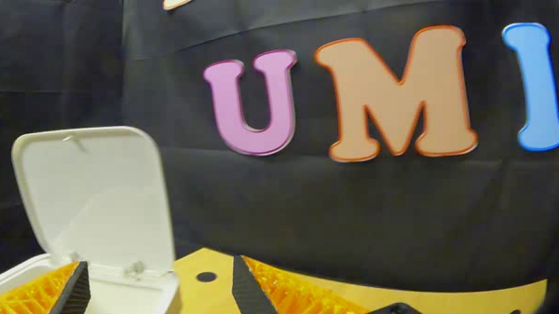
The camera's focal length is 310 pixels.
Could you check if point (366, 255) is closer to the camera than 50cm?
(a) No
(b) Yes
a
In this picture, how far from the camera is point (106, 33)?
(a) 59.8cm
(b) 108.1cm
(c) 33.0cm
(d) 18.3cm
b
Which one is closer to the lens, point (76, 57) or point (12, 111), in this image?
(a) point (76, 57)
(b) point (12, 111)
b
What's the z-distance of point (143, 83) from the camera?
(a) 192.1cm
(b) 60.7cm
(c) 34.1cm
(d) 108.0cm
d
